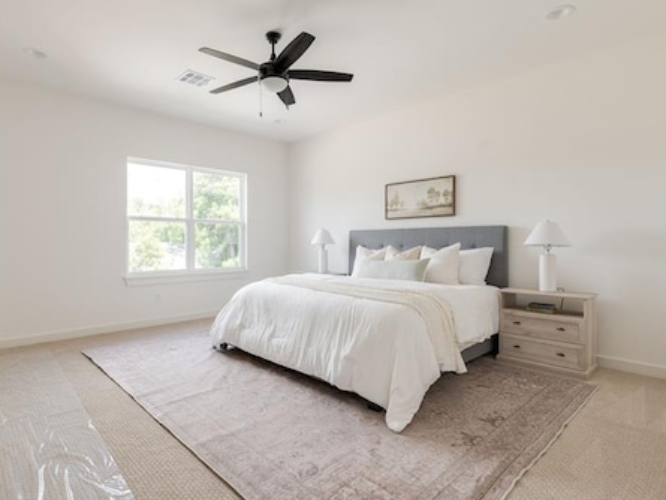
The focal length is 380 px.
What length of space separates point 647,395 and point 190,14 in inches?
163

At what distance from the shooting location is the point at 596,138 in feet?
11.6

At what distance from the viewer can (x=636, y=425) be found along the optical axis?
2.42m

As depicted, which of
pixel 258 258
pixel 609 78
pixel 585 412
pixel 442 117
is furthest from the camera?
pixel 258 258

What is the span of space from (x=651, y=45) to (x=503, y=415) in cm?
311

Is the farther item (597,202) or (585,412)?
(597,202)

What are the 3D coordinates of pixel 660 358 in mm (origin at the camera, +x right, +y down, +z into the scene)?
(2520, 845, 3292)

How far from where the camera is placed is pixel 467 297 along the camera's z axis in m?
3.22

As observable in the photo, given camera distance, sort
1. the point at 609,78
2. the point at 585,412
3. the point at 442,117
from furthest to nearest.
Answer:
the point at 442,117
the point at 609,78
the point at 585,412

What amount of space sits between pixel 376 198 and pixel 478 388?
111 inches

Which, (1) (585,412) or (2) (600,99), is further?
(2) (600,99)

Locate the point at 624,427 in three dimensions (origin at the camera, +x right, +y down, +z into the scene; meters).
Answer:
(1.64, 1.02, 2.40)

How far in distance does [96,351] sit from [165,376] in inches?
43.9

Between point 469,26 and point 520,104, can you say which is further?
point 520,104

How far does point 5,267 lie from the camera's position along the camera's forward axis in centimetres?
349

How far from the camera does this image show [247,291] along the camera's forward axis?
3.50m

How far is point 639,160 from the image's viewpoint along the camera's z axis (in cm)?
335

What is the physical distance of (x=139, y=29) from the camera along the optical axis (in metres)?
2.73

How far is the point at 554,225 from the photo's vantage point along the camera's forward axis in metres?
3.42

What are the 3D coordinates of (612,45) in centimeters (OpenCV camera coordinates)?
(227, -169, 340)

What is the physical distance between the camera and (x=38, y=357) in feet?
10.6

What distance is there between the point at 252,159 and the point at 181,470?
15.4 feet

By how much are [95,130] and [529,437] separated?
487cm
